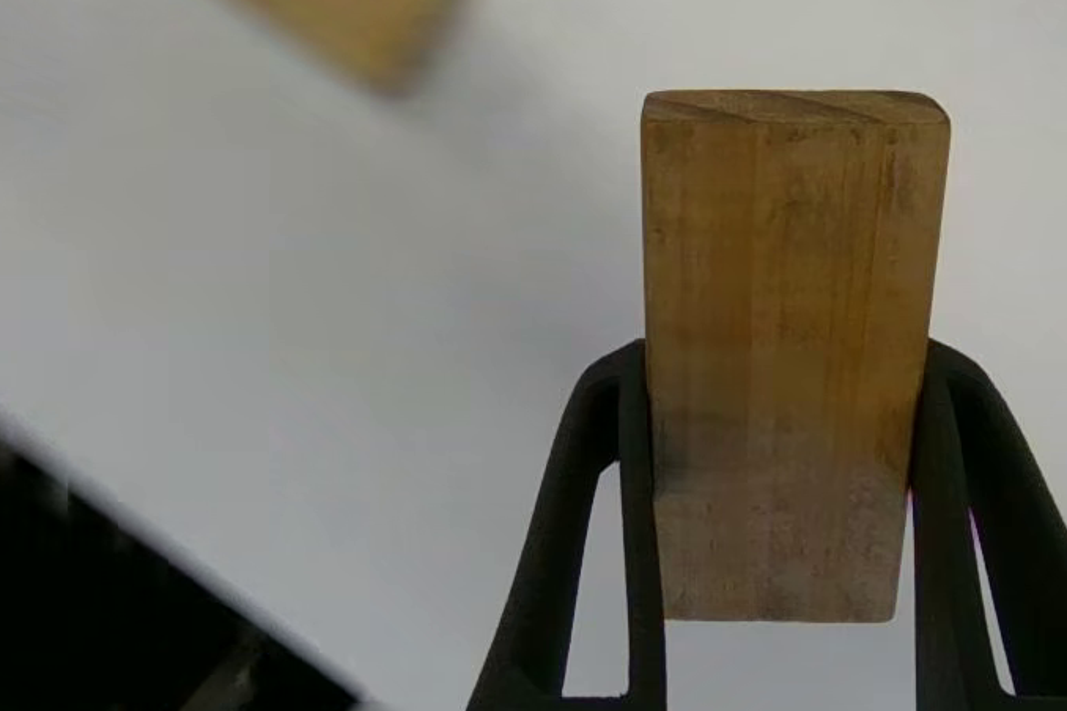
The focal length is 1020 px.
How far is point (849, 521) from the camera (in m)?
0.13
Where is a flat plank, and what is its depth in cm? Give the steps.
Pixel: (790, 353)
Endpoints: (646, 357), (926, 357)
Size in pixels = 926 - 646 = 280 px
True size ≈ 3.2 cm
Depth = focal length * true size / size in pixels = 1020 * 3.2 / 280 = 11.7 cm
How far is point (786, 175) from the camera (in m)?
0.11
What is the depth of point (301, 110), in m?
0.28
